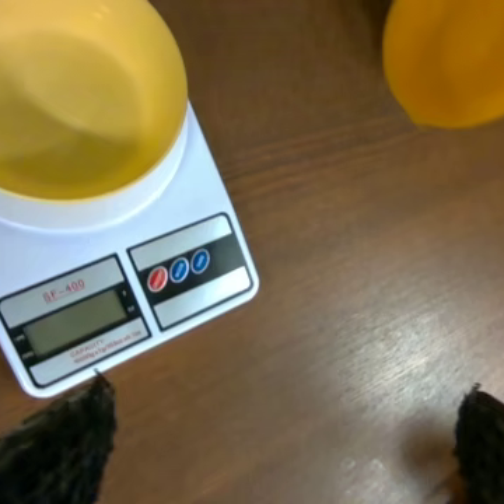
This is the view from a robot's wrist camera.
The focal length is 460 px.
<question>Tell me the horizontal and vertical moves to align the end effector with the pale yellow bowl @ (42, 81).</question>
<answer>135 millimeters left / 48 millimeters up</answer>
<question>How much distance separates the camera from the scale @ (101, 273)?</question>
<answer>266 millimeters</answer>
<question>Lining up with the yellow scoop @ (478, 62) — what's the left/right and up/down move for the gripper?</question>
<answer>70 millimeters right / 62 millimeters up</answer>
<question>Give the lateral move that would center the gripper on the scale.</question>
<answer>112 millimeters left</answer>
<question>State the distance between the gripper fingertips and the display.</question>
<answer>205 millimeters</answer>
<question>How far ahead along the tool axis is the pale yellow bowl from the TCP?</question>
<answer>187 millimeters</answer>
